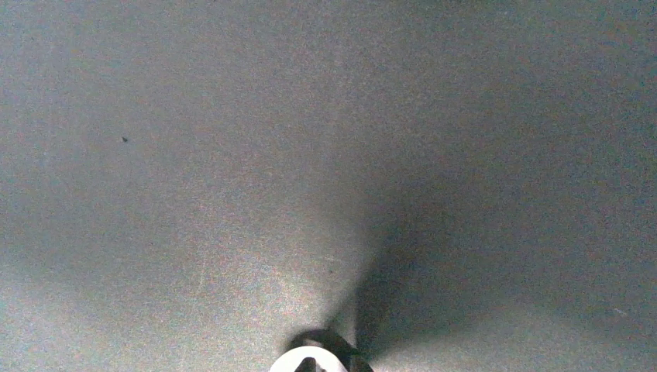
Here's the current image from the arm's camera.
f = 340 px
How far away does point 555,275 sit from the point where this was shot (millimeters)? 93 mm
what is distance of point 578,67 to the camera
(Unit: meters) 0.084 m
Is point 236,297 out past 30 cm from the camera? no
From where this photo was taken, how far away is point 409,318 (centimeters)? 10.6 cm
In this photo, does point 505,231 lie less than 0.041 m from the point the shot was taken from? no
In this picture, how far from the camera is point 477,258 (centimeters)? 9.8 cm
